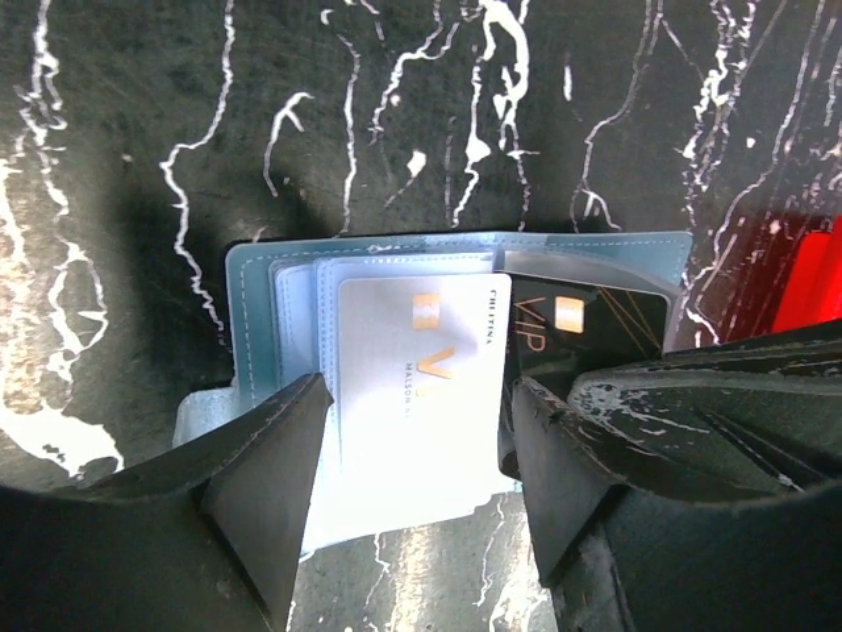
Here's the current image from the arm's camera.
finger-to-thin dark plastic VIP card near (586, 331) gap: 5.3 cm.
